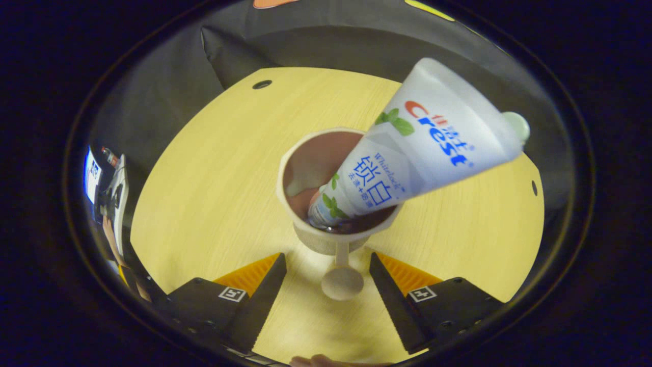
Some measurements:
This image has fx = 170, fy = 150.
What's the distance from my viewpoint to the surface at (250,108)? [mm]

About 294 mm

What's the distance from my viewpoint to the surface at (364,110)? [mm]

About 270 mm

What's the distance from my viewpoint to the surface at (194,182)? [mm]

About 231 mm

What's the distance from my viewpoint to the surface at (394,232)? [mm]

About 187 mm

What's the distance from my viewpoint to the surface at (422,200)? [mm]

About 200 mm

